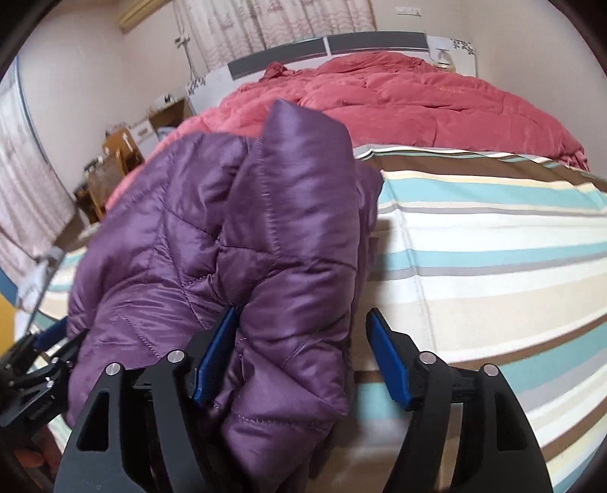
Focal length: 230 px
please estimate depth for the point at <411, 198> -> 8.5 in
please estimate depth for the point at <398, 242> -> 7.2 in
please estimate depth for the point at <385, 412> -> 4.1 in
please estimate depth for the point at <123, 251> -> 5.3 in
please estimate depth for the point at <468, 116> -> 17.0 in
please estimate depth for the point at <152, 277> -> 5.0 in
